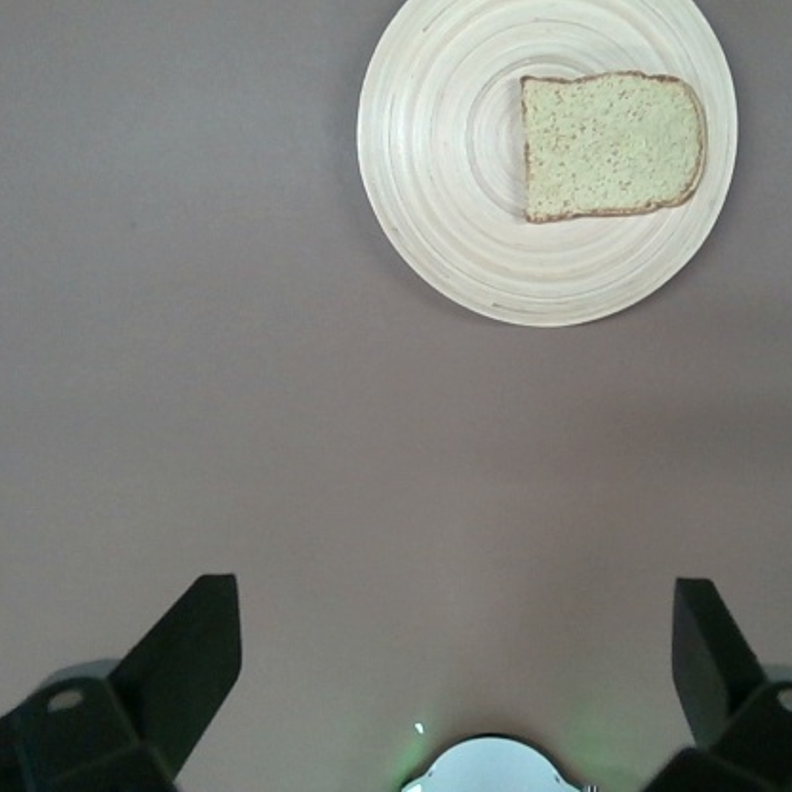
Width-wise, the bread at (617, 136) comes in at 14.0 cm.
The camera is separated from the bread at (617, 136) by 58.9 cm.
